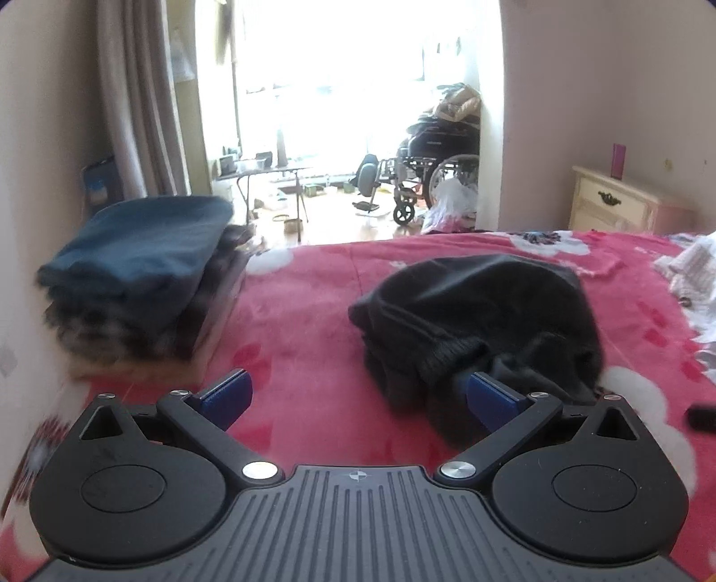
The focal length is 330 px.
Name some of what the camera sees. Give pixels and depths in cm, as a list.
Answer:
- pink flowered bedspread (295, 322): 40.6 cm
- folded black garment (483, 313): 31.2 cm

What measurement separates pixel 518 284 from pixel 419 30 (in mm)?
3055

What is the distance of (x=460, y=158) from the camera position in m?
1.668

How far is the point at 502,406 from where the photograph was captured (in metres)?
0.105

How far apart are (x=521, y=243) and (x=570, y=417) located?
574 millimetres

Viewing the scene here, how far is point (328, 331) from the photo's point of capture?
0.392 m

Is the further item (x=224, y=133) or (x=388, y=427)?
(x=224, y=133)

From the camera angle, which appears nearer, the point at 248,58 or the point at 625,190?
the point at 625,190

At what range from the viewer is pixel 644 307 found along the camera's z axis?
39.4 centimetres

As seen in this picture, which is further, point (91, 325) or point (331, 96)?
point (331, 96)

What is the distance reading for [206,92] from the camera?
1371mm

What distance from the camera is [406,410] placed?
281 millimetres

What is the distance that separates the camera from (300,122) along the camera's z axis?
8.450 ft

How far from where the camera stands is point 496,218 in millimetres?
1472

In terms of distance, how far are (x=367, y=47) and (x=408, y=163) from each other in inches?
57.12

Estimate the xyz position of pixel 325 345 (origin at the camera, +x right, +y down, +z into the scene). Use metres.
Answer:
(-0.040, 0.055, 0.371)

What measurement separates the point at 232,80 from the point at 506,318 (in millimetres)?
2309

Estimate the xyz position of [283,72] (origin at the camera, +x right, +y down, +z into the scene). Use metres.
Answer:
(-0.666, -1.914, 2.329)
